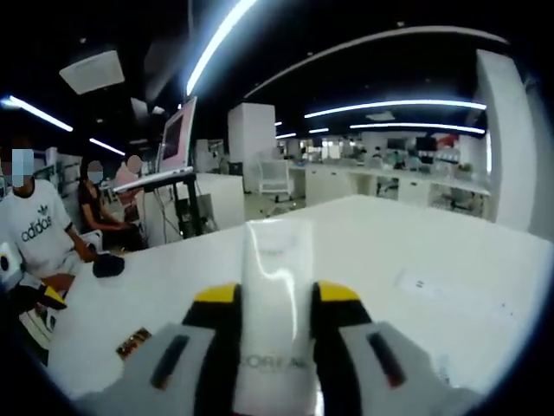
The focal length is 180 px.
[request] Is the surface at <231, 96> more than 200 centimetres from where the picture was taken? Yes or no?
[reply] Yes.
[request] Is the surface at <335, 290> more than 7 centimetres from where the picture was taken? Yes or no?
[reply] Yes.
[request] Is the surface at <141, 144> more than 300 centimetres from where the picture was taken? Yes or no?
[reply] Yes.
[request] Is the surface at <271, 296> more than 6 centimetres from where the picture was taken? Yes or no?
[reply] Yes.
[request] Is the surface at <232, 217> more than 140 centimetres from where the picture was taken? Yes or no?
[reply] Yes.
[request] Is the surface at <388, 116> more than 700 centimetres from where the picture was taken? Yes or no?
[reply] No.
